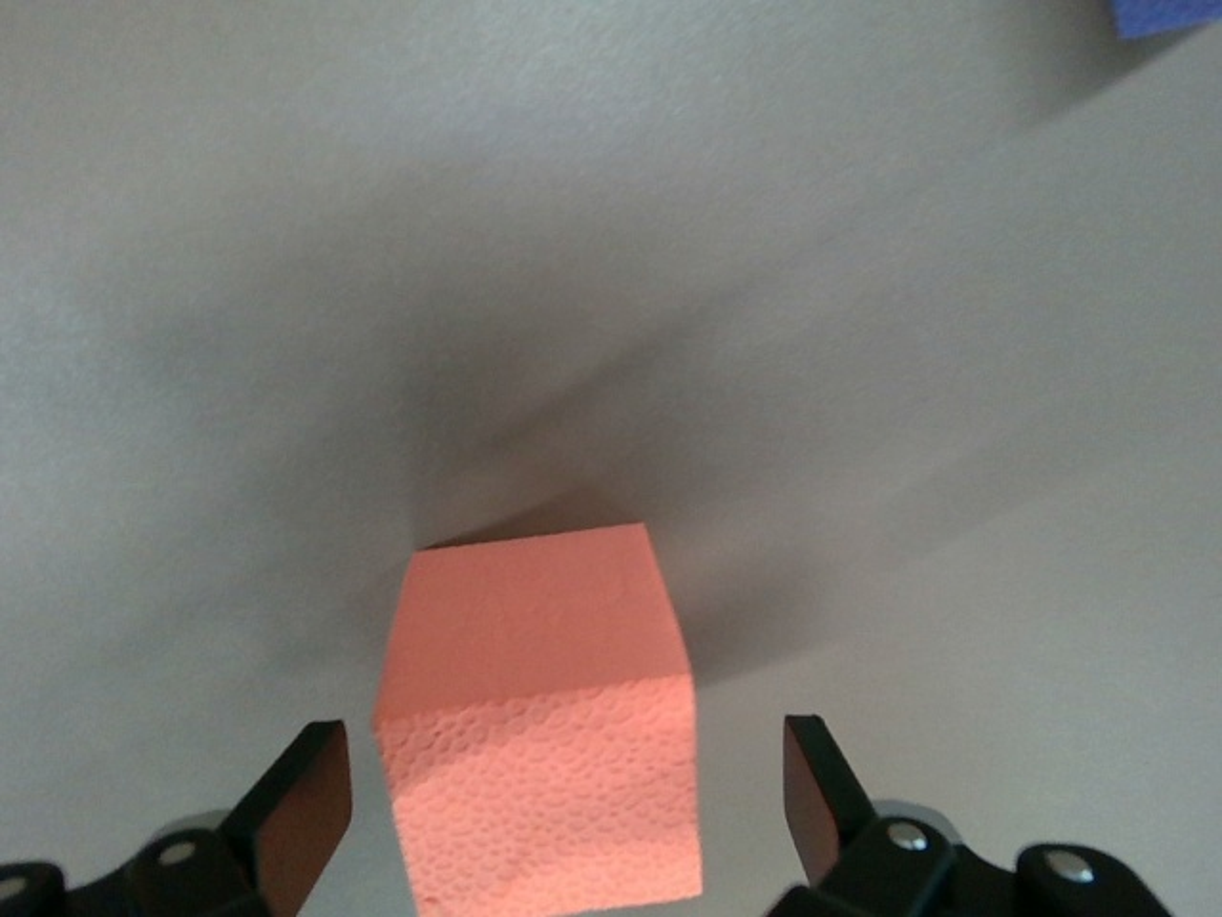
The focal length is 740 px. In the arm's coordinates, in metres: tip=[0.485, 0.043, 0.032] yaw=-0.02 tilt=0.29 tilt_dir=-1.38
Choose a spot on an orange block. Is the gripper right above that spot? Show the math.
Orange block: at (537, 711)
Going straight down, the gripper lands at: (567, 730)
Offset right in the picture ≈ -0.005 m
Offset up in the picture ≈ 0.029 m
Picture right, in the arm's axes = (cos(yaw), sin(yaw)) = (cos(-0.02), sin(-0.02)) = (1.000, -0.020)
Picture up, in the arm's axes = (-sin(yaw), cos(yaw)) = (0.020, 1.000)
Move = offset right · picture right + offset up · picture up = -0.005 · (1.000, -0.020) + 0.029 · (0.020, 1.000) = (-0.004, 0.029) m
Goal = tip + move = (0.485, 0.043) + (-0.004, 0.029) = (0.481, 0.072) m
Length of the move = √((-0.004)² + 0.029²) = 0.029 m
Lined up (within 0.02 m)? 0.029 ≥ 0.02, so no
